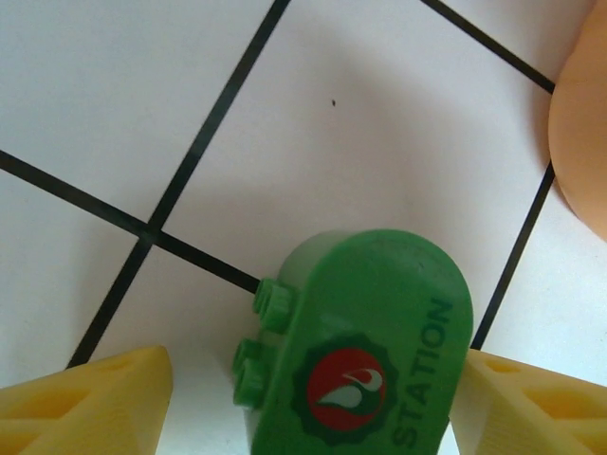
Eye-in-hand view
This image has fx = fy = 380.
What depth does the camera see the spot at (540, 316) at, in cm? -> 11.9 cm
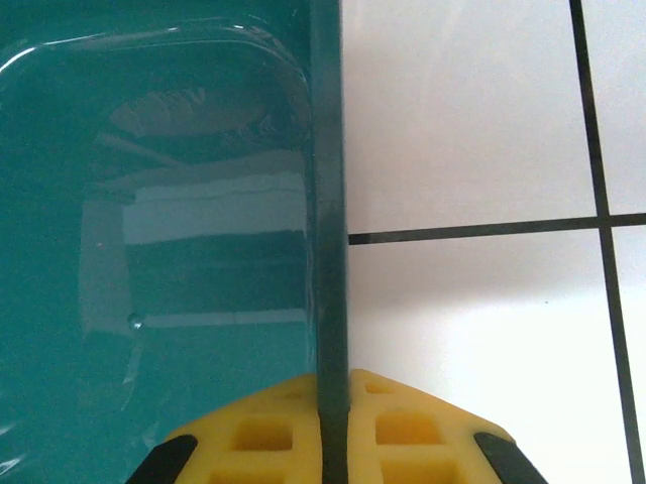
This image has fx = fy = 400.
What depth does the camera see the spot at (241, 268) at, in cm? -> 15.7 cm
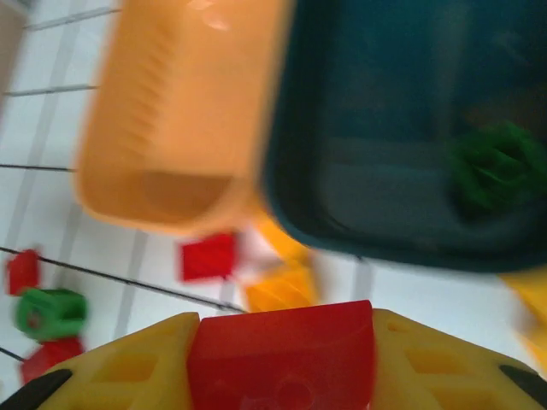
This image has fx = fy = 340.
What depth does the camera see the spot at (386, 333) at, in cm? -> 7.5 cm
